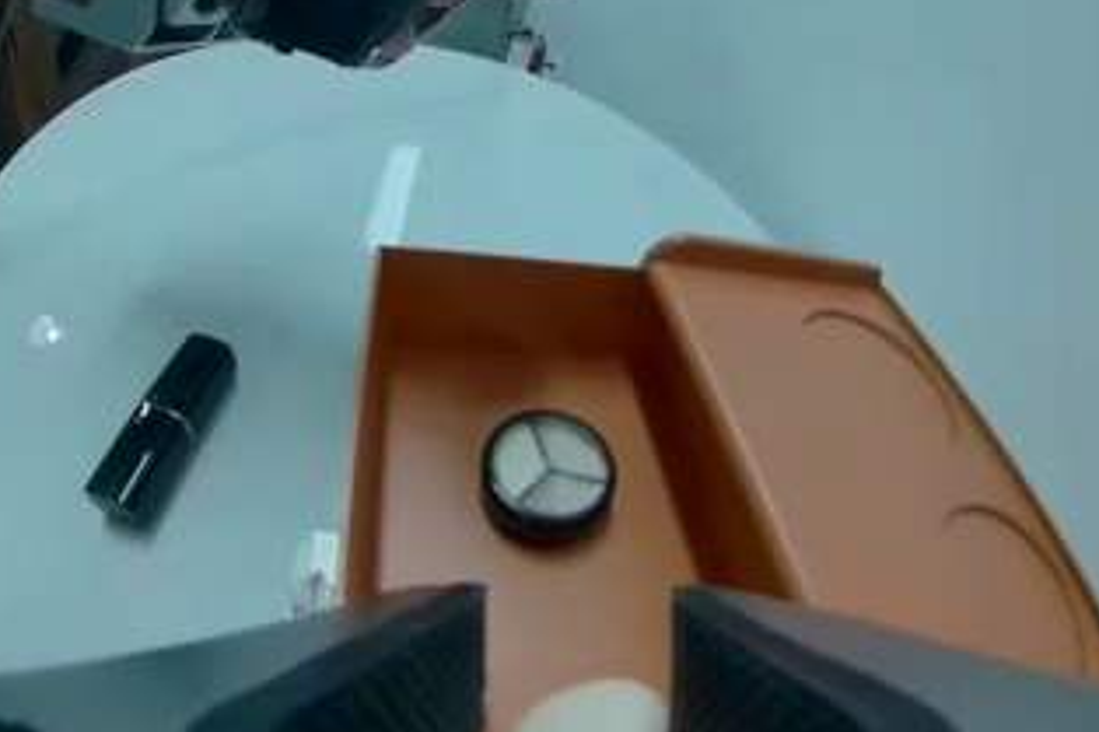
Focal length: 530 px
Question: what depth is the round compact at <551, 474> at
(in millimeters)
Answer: Approx. 184 millimeters

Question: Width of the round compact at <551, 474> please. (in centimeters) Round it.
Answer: Approx. 5 centimeters

